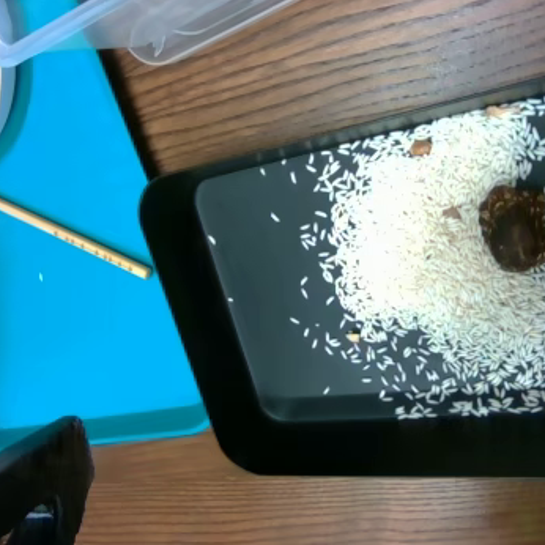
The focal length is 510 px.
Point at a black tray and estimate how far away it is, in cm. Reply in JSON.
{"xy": [174, 230], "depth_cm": 29.4}
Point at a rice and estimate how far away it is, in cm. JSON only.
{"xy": [449, 293], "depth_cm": 27.3}
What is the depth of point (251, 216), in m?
0.298
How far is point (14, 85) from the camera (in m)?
0.322
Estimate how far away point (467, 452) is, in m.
0.281
